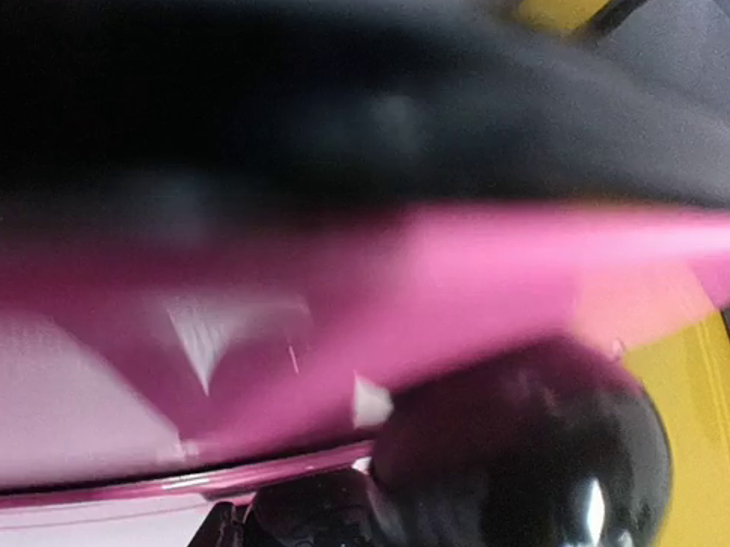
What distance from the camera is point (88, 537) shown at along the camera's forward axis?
0.143 metres

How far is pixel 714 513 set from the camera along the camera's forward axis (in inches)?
6.71

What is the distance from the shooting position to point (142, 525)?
0.153 m

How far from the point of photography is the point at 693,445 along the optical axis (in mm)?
192

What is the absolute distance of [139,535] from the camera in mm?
151
